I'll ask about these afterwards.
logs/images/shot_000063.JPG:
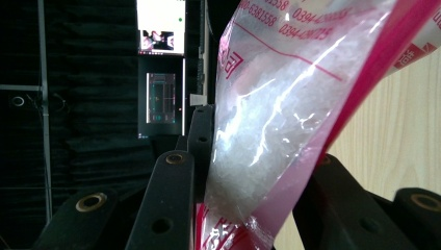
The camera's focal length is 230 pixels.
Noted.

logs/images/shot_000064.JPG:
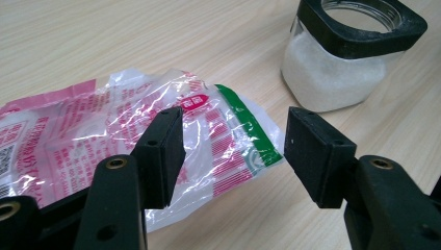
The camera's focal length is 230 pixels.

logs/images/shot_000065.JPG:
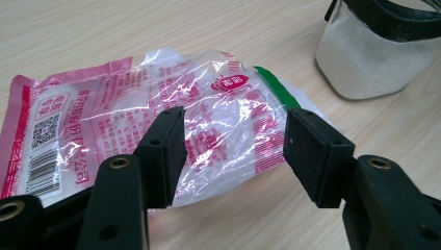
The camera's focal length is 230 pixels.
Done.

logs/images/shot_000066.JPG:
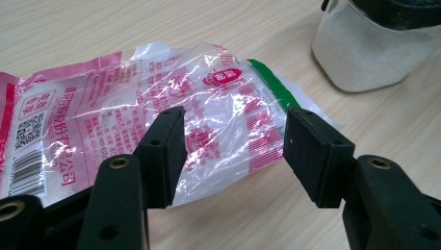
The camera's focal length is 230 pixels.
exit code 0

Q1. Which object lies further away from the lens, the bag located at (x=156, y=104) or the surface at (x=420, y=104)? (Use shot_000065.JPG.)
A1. surface at (x=420, y=104)

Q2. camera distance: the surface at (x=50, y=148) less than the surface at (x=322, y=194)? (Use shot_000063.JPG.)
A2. no

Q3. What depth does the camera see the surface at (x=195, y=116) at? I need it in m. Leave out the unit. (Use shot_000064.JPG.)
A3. 0.17

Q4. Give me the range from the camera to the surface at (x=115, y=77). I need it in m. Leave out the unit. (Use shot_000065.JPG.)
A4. 0.20

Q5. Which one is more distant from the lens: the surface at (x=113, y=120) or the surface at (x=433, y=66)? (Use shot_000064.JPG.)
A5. surface at (x=433, y=66)

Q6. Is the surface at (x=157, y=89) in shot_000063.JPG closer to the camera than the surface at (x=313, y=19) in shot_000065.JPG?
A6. no

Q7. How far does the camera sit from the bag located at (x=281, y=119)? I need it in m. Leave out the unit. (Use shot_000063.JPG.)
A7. 0.06

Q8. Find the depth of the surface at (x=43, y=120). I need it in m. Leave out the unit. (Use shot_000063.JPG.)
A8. 2.01

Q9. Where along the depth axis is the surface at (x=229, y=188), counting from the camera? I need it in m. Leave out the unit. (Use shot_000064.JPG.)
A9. 0.14

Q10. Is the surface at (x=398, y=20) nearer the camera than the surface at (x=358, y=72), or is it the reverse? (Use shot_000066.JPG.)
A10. surface at (x=398, y=20)

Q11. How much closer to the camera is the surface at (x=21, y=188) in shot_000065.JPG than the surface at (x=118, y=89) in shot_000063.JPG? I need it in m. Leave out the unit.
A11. 1.90

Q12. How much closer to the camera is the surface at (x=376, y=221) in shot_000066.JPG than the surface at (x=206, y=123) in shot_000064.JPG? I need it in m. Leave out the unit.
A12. 0.11

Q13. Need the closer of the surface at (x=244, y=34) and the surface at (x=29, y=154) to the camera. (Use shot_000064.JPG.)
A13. surface at (x=29, y=154)

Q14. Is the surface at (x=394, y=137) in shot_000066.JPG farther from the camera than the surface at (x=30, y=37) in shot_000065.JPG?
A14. no

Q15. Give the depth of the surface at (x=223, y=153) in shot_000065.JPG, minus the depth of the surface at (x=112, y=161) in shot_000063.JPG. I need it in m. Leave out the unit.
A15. -1.94

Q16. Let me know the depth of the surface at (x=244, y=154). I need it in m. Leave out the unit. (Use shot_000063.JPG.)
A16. 0.07

